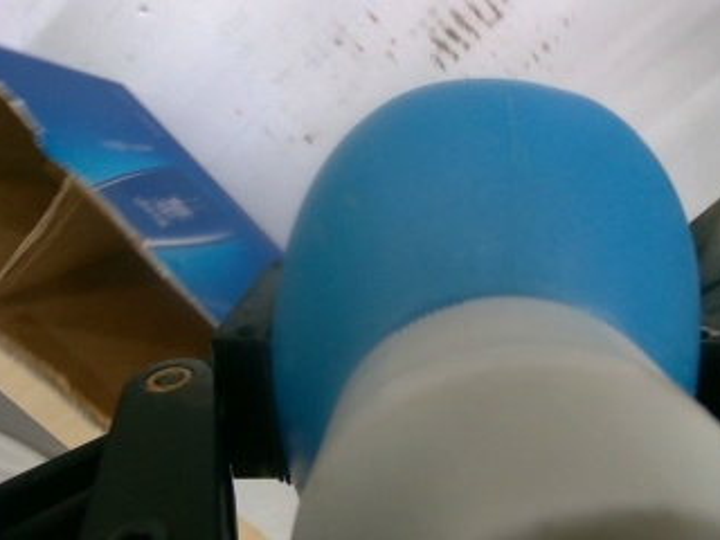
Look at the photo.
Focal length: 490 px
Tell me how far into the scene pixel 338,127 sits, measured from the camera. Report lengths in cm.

38.8

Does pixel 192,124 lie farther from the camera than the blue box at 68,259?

Yes

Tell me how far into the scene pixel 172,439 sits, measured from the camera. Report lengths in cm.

7.4

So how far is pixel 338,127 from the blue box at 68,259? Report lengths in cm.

20.8

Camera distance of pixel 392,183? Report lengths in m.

0.085

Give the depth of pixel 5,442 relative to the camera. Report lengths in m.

1.208

